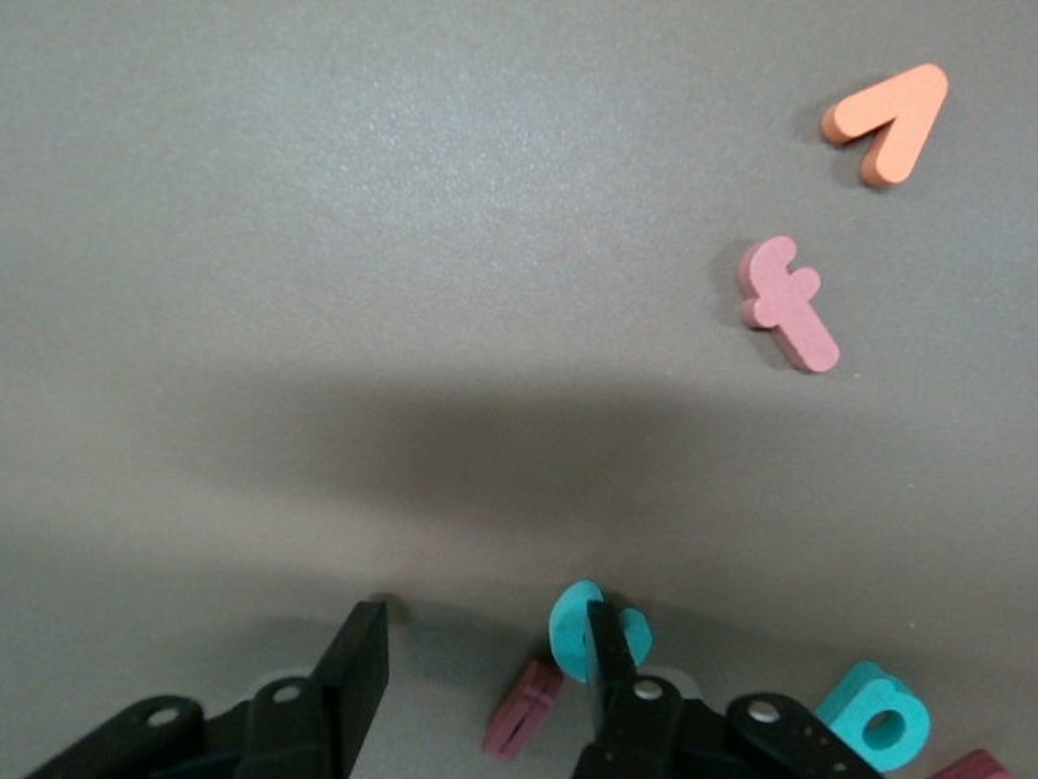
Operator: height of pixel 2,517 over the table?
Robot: Its height is 0 millimeters.
